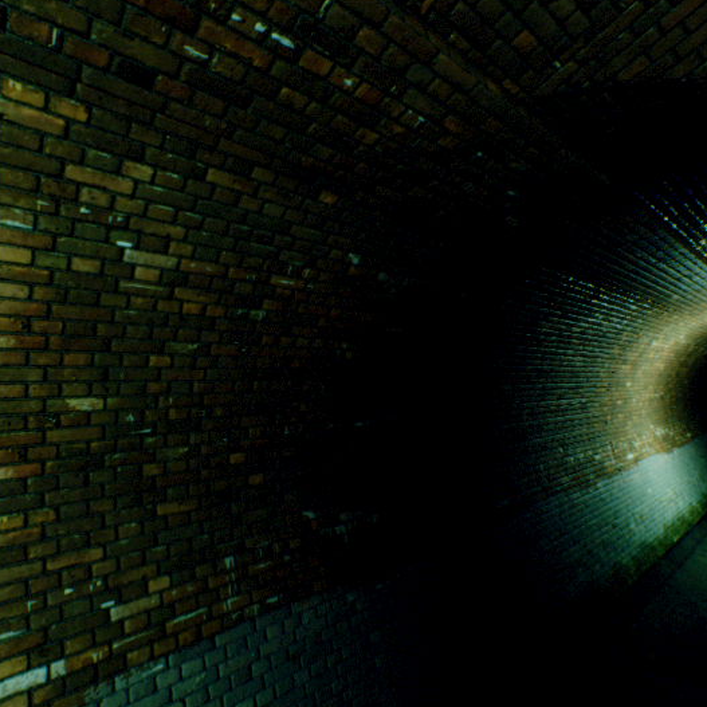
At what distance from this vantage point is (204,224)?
2486 millimetres

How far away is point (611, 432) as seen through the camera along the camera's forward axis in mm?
8616

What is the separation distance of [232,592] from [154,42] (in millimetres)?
3167

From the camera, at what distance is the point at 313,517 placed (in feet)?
11.8

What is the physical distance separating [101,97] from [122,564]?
2555 millimetres

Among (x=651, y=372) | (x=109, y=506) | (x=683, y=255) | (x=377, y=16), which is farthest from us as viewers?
(x=651, y=372)

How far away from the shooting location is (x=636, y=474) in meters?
8.79

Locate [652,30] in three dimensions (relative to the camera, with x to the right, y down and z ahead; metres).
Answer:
(1.45, -1.57, 2.27)

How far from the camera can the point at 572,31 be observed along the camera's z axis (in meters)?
2.21

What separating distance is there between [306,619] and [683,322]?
9.62 meters

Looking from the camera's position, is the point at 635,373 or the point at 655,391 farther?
the point at 655,391

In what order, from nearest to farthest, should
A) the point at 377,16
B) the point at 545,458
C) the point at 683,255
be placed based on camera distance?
the point at 377,16
the point at 683,255
the point at 545,458

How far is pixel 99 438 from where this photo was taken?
2.57 meters

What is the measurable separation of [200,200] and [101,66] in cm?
79

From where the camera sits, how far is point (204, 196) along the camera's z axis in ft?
7.79

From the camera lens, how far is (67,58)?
5.16 feet

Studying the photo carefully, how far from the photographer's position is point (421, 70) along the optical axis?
2.04 m

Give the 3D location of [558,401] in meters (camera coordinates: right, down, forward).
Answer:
(3.30, 0.81, 7.11)

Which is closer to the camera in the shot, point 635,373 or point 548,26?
point 548,26

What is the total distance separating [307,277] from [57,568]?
7.91 feet

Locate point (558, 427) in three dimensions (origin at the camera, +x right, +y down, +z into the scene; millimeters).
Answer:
(3309, 1229, 7103)

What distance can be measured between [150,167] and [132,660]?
2.82 meters

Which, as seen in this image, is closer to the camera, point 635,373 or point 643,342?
point 643,342
